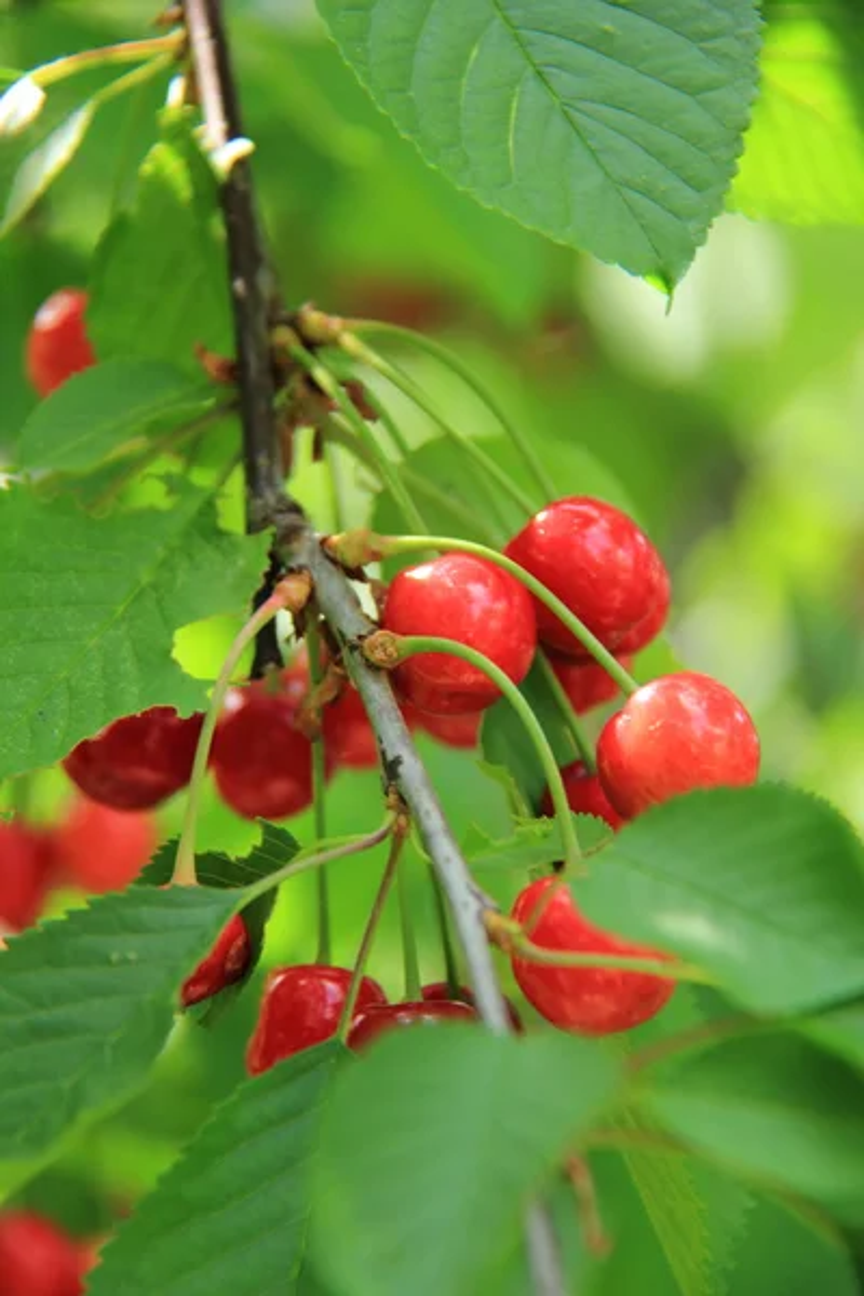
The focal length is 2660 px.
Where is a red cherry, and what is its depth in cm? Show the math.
Pixel: (584, 983)
Edges: (515, 903), (640, 1024)
Size in the image = sqrt((640 - 515)^2 + (1024 - 903)^2) = 174 px
True size ≈ 1.9 cm
Distance = focal length * true size / size in the image = 2660 * 1.9 / 174 = 29.0 cm
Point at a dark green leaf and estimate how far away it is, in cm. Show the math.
Pixel: (109, 413)
Edges: (16, 450), (201, 381)
Size in the image = sqrt((201 - 16)^2 + (450 - 381)^2) = 197 px
True size ≈ 2.7 cm
Distance = focal length * true size / size in the image = 2660 * 2.7 / 197 = 36.5 cm
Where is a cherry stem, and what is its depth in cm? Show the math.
Pixel: (320, 802)
Edges: (312, 616), (325, 962)
Size in the image = sqrt((325 - 312)^2 + (962 - 616)^2) = 346 px
True size ≈ 4.6 cm
Distance = focal length * true size / size in the image = 2660 * 4.6 / 346 = 35.4 cm
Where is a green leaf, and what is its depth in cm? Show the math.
Pixel: (165, 262)
Edges: (152, 357), (184, 115)
Size in the image = sqrt((184 - 152)^2 + (357 - 115)^2) = 244 px
True size ≈ 3.7 cm
Distance = focal length * true size / size in the image = 2660 * 3.7 / 244 = 40.3 cm
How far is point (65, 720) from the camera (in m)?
0.327
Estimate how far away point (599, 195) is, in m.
0.337
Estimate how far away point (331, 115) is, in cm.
52.4
